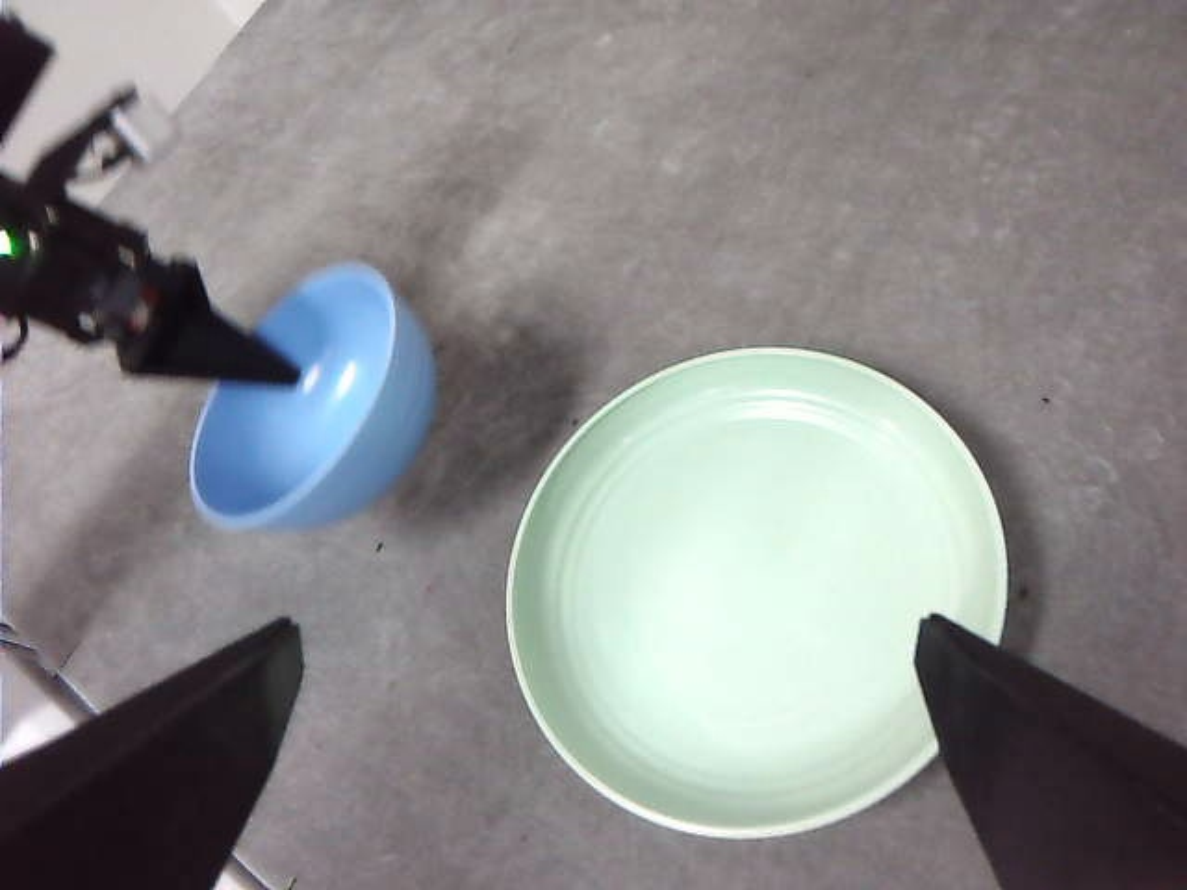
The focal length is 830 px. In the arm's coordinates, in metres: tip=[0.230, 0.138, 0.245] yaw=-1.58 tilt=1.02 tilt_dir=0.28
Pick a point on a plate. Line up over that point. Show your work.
Plate: at (757, 584)
Spot straight below the gripper: (872, 848)
Offset right in the image ≈ -0.028 m
Offset up in the image ≈ 0.098 m
Image right, in the arm's axes = (cos(yaw), sin(yaw)) = (cos(-1.58), sin(-1.58)) = (-0.009, -1.000)
Image up, in the arm's axes = (-sin(yaw), cos(yaw)) = (1.000, -0.009)
Move = offset right × image right + offset up × image up = -0.028 × (-0.009, -1.000) + 0.098 × (1.000, -0.009) = (0.098, 0.027) m
New position = tip + move = (0.230, 0.138) + (0.098, 0.027) = (0.328, 0.165) m
Distance to move = √(0.098² + 0.027²) = 0.102 m
Lined up already (within 0.02 m)? 0.102 ≥ 0.02, so no
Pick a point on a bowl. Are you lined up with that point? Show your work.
Bowl: at (318, 397)
Spot straight below the gripper: (872, 848)
Offset right in the image ≈ -0.242 m
Offset up in the image ≈ 0.222 m
Image right, in the arm's axes = (cos(yaw), sin(yaw)) = (cos(-1.58), sin(-1.58)) = (-0.009, -1.000)
Image up, in the arm's axes = (-sin(yaw), cos(yaw)) = (1.000, -0.009)
Move = offset right × image right + offset up × image up = -0.242 × (-0.009, -1.000) + 0.222 × (1.000, -0.009) = (0.224, 0.240) m
New position = tip + move = (0.230, 0.138) + (0.224, 0.240) = (0.454, 0.378) m
Distance to move = √(0.224² + 0.240²) = 0.328 m
Lined up (within 0.02 m)? 0.328 ≥ 0.02, so no
